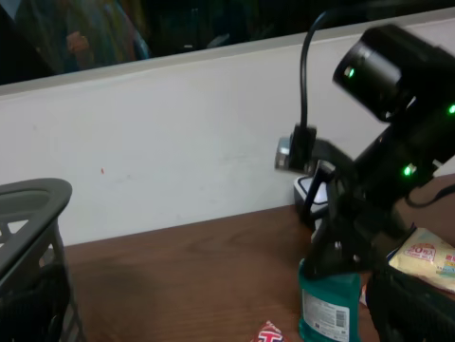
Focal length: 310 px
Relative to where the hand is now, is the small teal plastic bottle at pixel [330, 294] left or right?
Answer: I'd say right.
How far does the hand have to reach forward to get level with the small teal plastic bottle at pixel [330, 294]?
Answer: Roughly 0.171 meters.
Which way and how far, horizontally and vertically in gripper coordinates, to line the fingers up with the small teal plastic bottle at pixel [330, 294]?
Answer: Move the gripper 0.126 meters to the right and 0.196 meters down.
